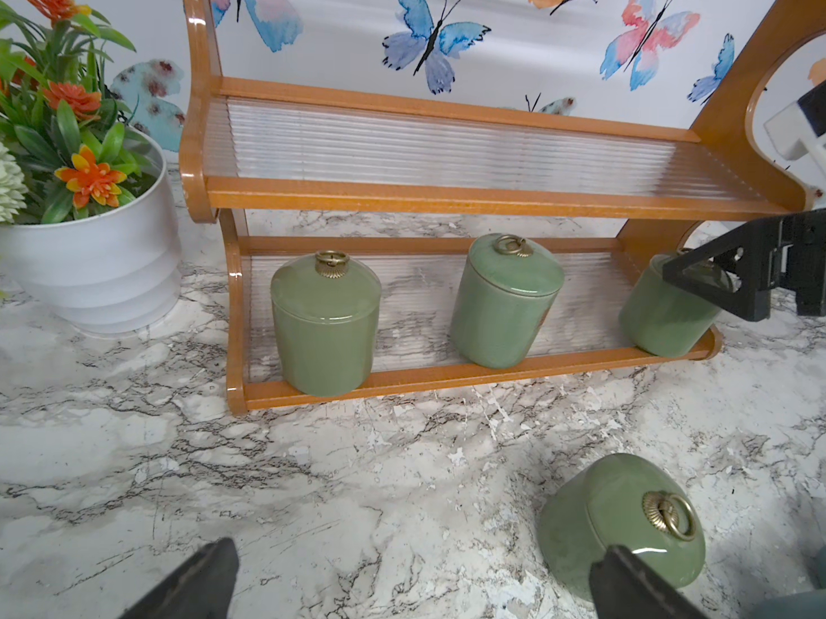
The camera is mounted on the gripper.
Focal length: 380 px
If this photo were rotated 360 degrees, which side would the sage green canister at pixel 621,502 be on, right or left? right
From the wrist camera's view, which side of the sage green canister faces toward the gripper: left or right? left
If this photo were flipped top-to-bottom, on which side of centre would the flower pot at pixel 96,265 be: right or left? left
